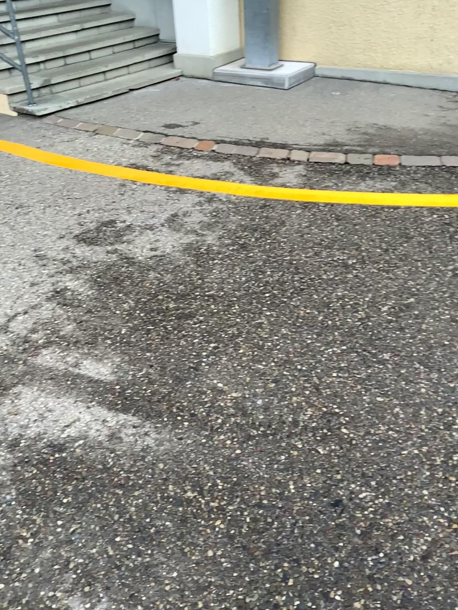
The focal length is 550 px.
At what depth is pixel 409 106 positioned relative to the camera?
475 centimetres

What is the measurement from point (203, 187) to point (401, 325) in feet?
5.51

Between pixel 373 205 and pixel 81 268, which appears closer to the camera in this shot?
pixel 81 268

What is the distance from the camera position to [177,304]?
244 centimetres

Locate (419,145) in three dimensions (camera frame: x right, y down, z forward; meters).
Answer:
(1.36, -1.14, 3.92)

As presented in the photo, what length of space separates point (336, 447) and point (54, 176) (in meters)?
2.71

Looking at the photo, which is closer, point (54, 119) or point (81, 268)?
point (81, 268)

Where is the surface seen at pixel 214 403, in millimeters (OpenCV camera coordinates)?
(-53, 349, 1963)

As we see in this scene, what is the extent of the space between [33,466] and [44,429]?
0.50 feet

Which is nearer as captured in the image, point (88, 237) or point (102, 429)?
point (102, 429)

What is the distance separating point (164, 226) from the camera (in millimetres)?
3046

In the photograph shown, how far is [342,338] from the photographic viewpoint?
2.24 m

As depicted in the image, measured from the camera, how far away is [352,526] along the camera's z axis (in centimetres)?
157

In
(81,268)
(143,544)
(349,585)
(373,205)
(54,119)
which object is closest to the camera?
(349,585)

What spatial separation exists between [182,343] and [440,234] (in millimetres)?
1566

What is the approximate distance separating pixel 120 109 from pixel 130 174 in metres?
1.48

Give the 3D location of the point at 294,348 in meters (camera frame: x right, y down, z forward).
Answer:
(0.26, 0.17, 2.19)

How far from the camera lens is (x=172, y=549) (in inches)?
60.3

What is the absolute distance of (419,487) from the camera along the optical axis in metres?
1.66

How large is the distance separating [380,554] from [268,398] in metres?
0.64

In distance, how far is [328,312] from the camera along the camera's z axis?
2375mm

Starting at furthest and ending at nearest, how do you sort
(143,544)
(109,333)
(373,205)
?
1. (373,205)
2. (109,333)
3. (143,544)

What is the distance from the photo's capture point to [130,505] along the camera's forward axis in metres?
1.64
